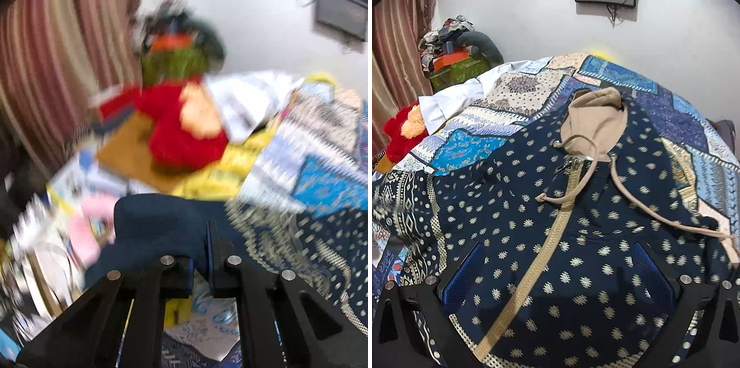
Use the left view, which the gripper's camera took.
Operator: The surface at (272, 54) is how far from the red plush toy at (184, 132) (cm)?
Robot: 126.6 cm.
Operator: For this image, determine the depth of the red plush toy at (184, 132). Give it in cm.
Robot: 34.0 cm.
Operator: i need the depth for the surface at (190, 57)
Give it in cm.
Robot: 109.4 cm.
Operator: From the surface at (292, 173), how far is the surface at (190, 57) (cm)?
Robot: 129.2 cm.
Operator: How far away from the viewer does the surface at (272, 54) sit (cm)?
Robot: 93.5 cm.
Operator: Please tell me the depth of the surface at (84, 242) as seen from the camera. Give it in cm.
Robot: 35.8 cm.
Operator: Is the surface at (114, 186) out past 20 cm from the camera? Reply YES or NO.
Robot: YES.
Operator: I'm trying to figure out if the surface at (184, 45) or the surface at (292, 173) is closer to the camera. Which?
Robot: The surface at (292, 173).
